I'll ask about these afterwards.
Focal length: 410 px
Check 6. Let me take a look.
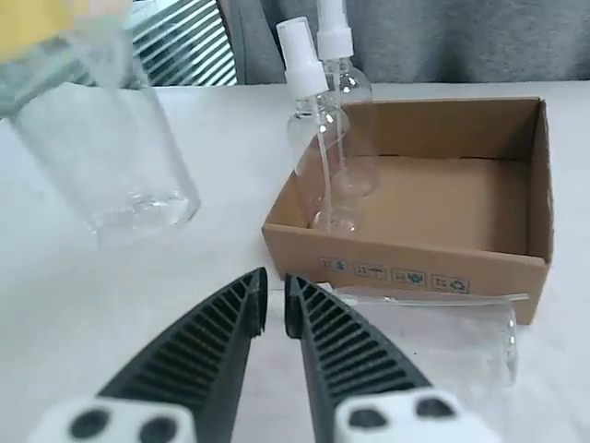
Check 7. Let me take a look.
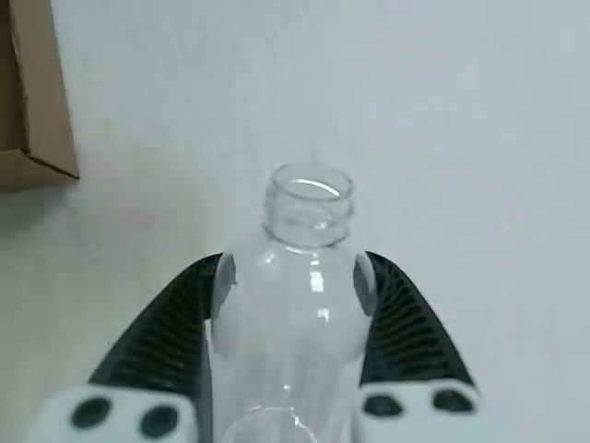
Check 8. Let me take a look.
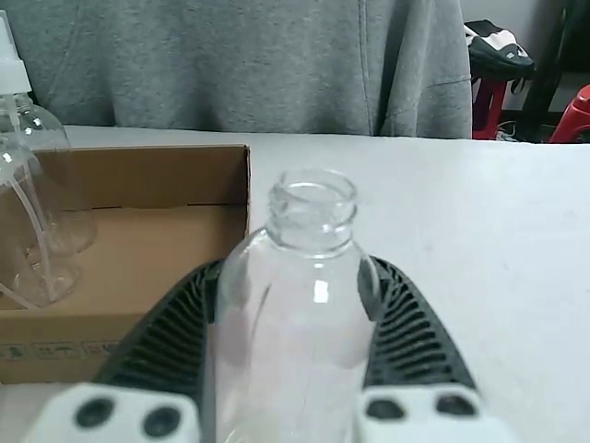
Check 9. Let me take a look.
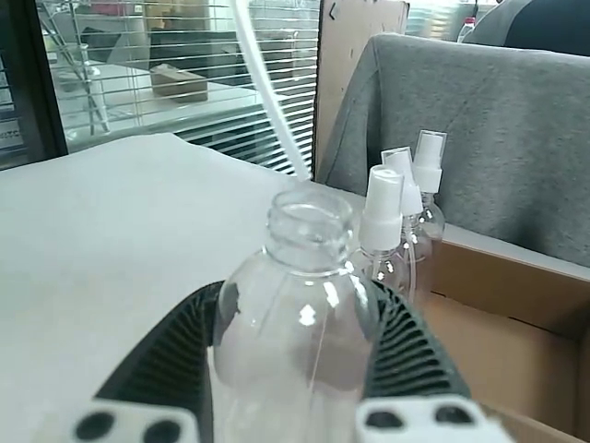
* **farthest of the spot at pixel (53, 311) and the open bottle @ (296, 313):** spot at pixel (53, 311)
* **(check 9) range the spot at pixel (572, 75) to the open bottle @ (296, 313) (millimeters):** 393
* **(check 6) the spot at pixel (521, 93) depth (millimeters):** 451
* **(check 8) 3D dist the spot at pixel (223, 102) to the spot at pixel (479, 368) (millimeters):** 448
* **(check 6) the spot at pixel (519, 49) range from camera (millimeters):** 443
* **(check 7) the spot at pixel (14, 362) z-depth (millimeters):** 199
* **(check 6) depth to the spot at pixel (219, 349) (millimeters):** 99
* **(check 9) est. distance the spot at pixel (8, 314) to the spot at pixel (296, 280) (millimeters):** 304
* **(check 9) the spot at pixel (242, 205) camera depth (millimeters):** 524
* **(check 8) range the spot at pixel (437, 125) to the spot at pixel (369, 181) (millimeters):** 212
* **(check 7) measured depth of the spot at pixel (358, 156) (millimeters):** 245
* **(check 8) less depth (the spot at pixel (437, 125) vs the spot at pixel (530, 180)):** spot at pixel (530, 180)
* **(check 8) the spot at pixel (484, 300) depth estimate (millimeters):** 323
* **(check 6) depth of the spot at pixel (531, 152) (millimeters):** 344
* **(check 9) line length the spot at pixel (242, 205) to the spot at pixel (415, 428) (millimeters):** 461
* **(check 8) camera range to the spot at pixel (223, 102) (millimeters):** 563
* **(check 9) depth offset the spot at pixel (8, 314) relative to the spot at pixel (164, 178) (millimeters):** -236
